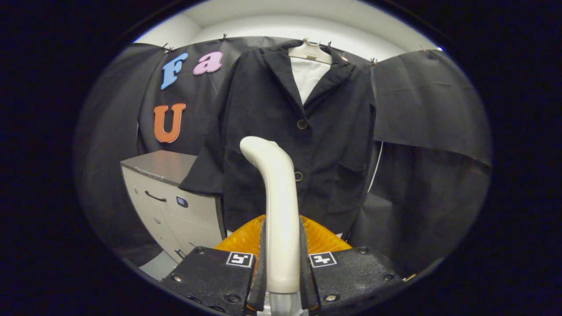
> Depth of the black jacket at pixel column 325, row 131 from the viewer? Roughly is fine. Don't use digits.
thirty centimetres
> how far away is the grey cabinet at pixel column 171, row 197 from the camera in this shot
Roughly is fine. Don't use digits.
thirty centimetres
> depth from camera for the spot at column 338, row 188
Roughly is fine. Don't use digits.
thirty-one centimetres
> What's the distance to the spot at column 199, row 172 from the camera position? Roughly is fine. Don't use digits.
thirty-one centimetres
